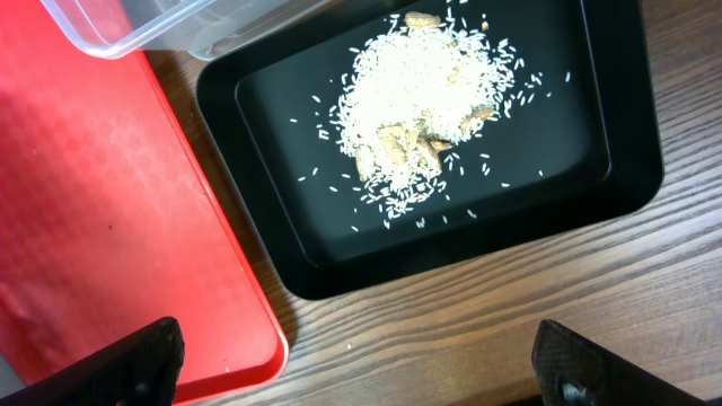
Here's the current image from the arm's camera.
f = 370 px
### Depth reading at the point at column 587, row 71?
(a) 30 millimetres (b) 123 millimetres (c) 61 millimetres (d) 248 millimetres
(d)

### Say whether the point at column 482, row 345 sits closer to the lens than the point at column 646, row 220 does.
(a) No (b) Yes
(a)

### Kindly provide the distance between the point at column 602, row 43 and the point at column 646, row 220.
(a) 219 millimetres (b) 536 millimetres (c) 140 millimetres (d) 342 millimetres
(c)

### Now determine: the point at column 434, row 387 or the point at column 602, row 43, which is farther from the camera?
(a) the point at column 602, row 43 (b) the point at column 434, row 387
(b)

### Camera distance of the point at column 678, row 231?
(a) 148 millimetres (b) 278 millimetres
(b)

